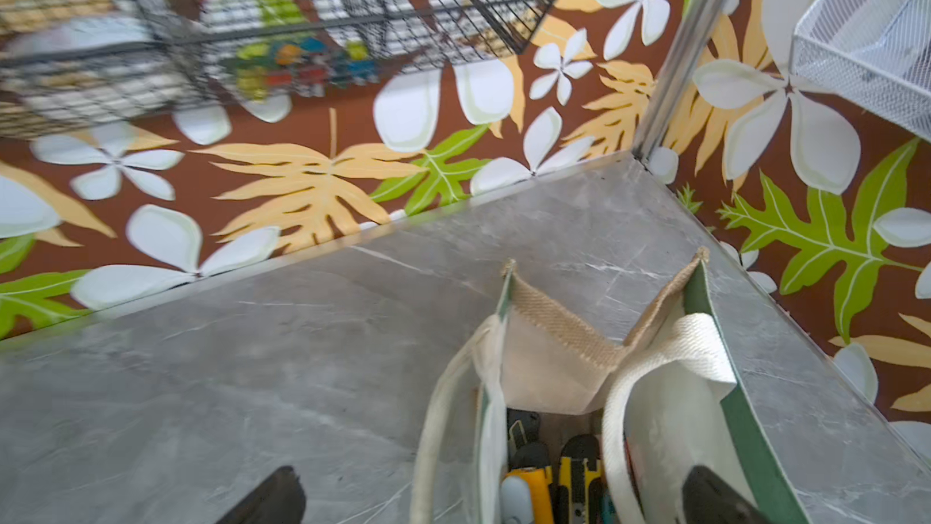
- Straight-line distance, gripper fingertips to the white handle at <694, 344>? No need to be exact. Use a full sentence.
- Measured at the fingertips, my distance to the white handle at <694, 344> is 17 centimeters.
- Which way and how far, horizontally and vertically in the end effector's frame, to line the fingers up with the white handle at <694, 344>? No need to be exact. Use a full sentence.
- Aligning the claw with the white handle at <694, 344> in the end effector's frame takes 12 centimeters right and 5 centimeters down.
